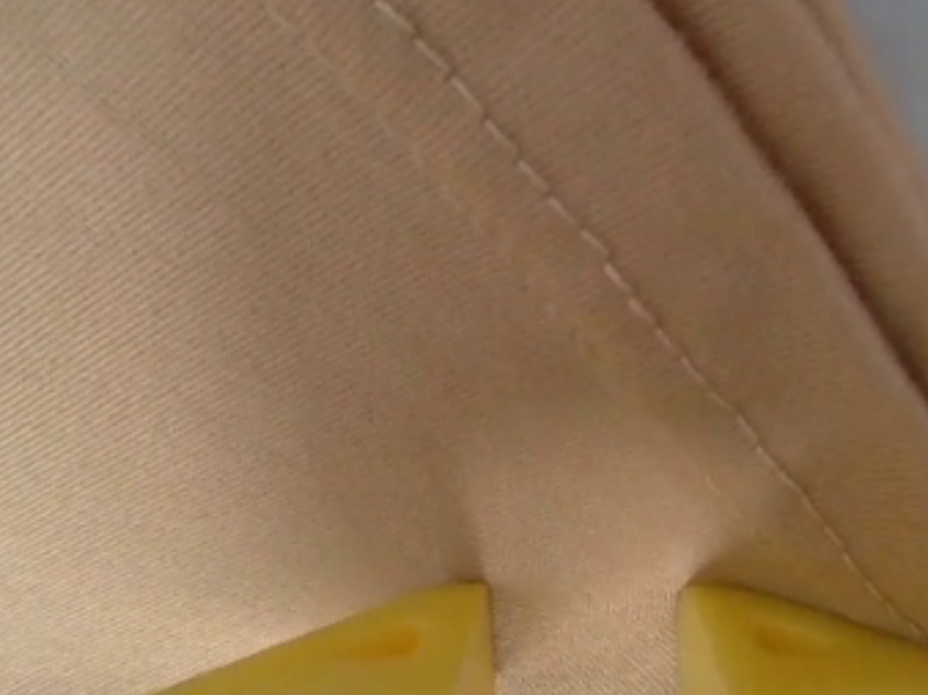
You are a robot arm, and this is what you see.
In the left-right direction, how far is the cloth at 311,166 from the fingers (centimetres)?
1.8 cm left
